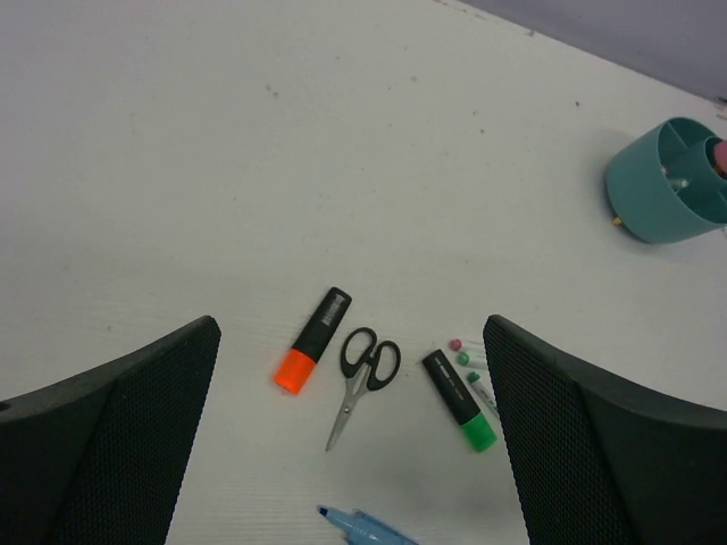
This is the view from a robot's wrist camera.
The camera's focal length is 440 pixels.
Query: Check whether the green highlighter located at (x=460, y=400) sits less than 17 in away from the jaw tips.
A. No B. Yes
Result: B. Yes
